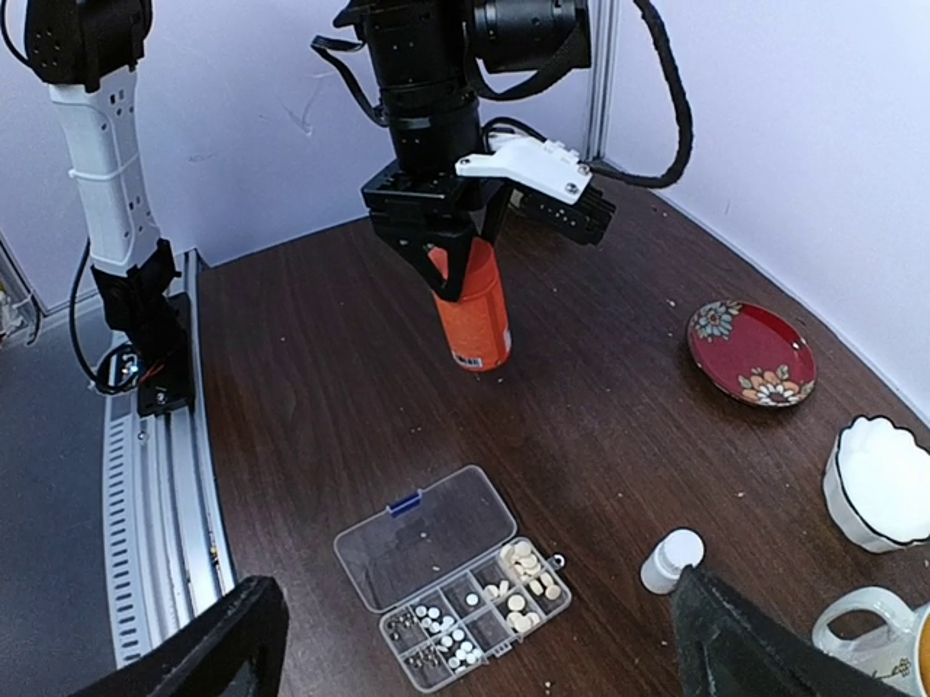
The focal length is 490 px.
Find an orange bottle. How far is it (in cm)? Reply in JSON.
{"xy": [475, 325], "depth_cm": 38.6}
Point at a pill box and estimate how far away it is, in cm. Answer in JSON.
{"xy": [443, 545], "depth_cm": 36.0}
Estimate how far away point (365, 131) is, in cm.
67.2
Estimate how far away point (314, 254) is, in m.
0.636
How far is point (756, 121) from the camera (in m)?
0.544
